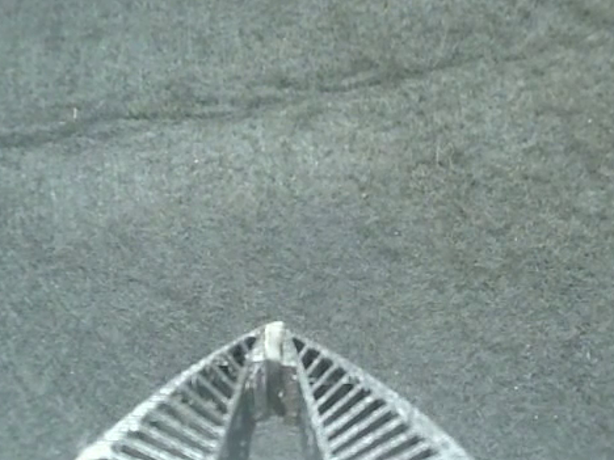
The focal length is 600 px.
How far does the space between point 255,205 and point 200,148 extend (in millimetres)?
24

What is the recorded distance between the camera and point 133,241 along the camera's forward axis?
0.16m

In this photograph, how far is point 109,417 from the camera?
149 mm

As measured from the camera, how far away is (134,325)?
15.5 cm

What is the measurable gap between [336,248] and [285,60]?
59mm

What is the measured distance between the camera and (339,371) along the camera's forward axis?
0.10 metres

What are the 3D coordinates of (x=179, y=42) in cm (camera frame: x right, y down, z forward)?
(-3.8, -5.6, 18.0)

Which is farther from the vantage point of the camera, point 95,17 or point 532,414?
point 95,17

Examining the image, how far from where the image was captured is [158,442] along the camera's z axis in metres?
0.09

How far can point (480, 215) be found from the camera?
154 millimetres

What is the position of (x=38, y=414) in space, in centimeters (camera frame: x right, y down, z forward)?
(-6.7, 4.6, 15.1)

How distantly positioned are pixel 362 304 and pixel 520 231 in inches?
1.76

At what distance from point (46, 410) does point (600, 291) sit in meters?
0.14

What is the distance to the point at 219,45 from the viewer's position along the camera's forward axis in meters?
0.18

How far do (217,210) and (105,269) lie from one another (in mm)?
33

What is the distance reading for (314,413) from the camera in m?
0.10

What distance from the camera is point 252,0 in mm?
182

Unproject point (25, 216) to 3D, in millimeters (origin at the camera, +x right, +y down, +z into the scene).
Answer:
(-77, -4, 168)

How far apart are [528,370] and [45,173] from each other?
0.14m
